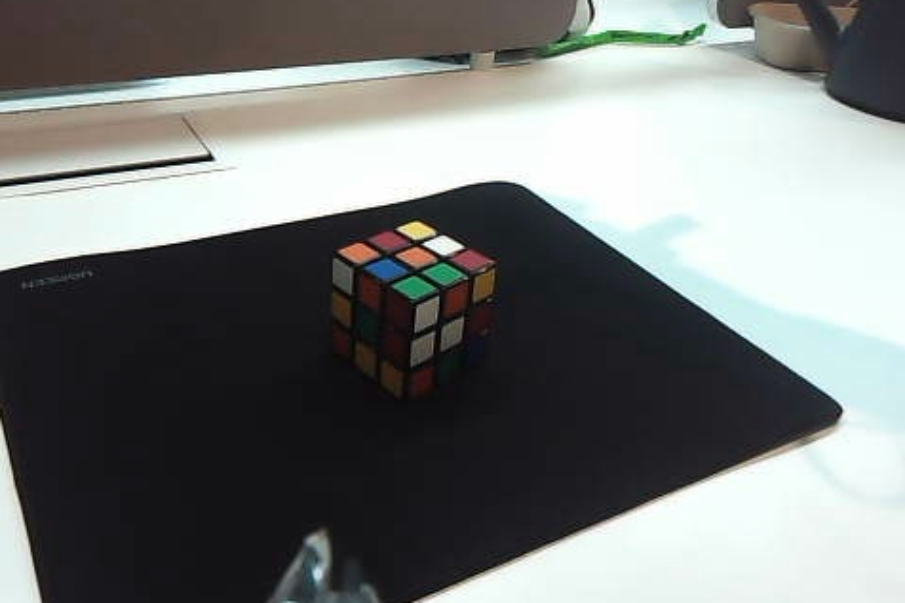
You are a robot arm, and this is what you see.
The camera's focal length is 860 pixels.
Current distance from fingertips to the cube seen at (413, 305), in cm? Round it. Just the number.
29

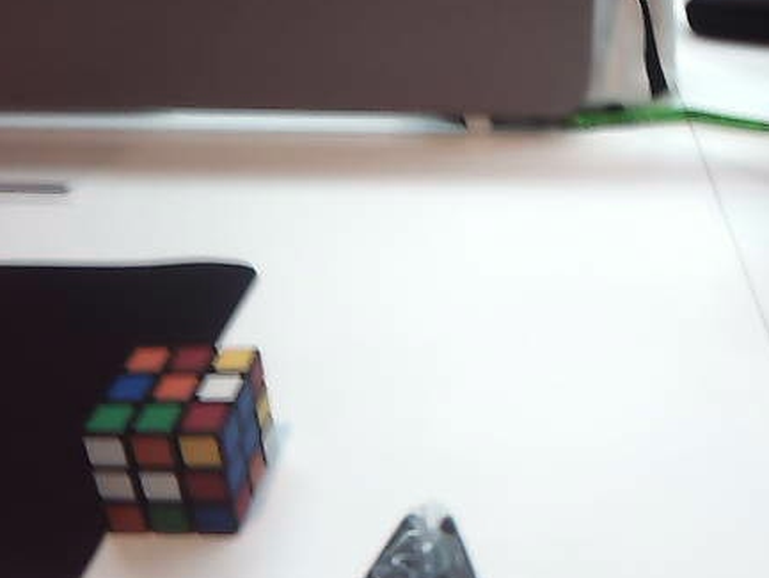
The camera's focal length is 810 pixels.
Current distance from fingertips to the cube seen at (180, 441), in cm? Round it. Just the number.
27

